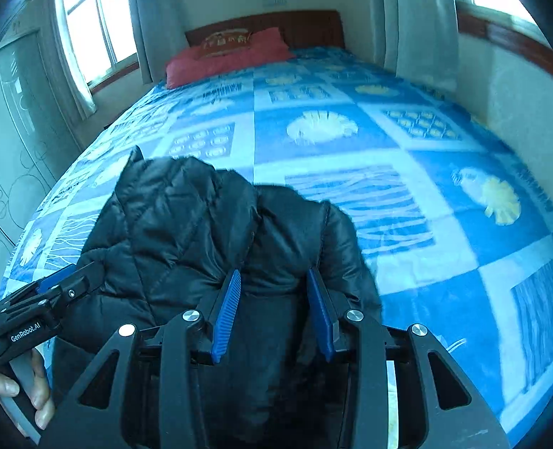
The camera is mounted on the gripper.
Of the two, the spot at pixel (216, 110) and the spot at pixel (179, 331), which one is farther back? the spot at pixel (216, 110)
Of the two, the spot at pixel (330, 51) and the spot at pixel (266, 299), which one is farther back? the spot at pixel (330, 51)
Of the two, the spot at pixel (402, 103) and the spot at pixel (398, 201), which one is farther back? the spot at pixel (402, 103)
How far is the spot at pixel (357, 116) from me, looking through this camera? 390 mm
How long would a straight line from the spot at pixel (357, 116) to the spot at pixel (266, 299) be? 418 mm
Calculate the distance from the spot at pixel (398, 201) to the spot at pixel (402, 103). 384 mm
